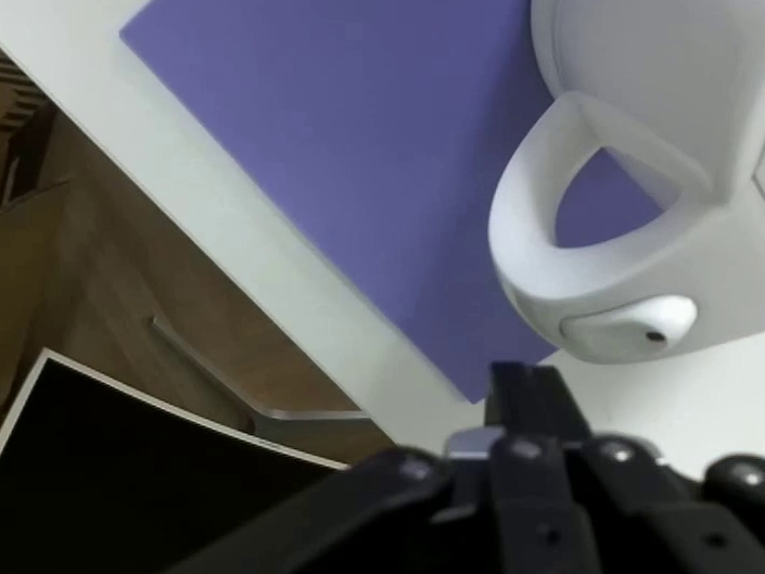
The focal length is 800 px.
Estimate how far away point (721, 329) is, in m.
0.215
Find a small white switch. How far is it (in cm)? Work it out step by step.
Pixel: (627, 333)
Edge pixels: (569, 348), (695, 317)
Span in the image = sqrt((695 - 569)^2 + (348 - 317)^2) = 130 px
Physical span ≈ 3.8 cm
Distance = focal length * physical span / span in the image = 800 * 3.8 / 130 = 23.4 cm
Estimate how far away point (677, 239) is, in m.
0.203
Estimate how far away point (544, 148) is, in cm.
30.3
